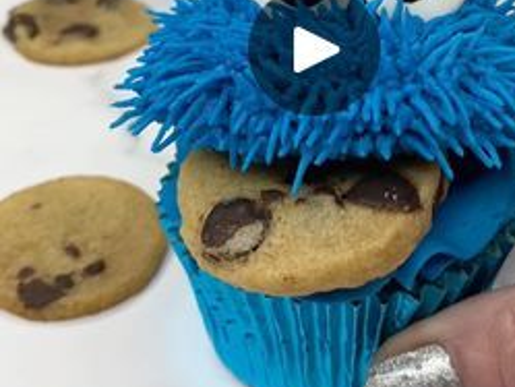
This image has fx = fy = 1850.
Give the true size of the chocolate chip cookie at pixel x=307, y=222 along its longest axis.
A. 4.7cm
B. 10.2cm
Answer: A. 4.7cm
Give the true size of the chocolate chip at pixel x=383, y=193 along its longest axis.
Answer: 1.3cm
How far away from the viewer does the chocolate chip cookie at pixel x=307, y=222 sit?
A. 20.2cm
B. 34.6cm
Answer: B. 34.6cm
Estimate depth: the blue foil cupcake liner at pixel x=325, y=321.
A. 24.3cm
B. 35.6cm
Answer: B. 35.6cm
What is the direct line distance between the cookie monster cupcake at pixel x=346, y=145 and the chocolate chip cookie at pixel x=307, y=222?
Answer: 1.6cm
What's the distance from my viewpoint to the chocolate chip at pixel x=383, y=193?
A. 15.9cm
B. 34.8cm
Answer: B. 34.8cm
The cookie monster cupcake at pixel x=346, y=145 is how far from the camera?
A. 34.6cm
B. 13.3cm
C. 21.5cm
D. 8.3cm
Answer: A. 34.6cm
